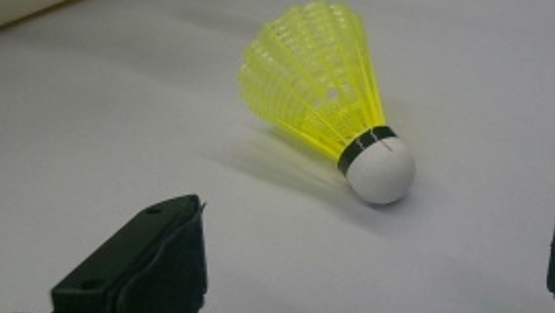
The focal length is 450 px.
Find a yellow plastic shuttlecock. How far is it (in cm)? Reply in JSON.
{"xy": [307, 79], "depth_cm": 17.7}
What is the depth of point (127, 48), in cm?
29.5
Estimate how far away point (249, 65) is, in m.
0.186
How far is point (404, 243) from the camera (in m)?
0.166
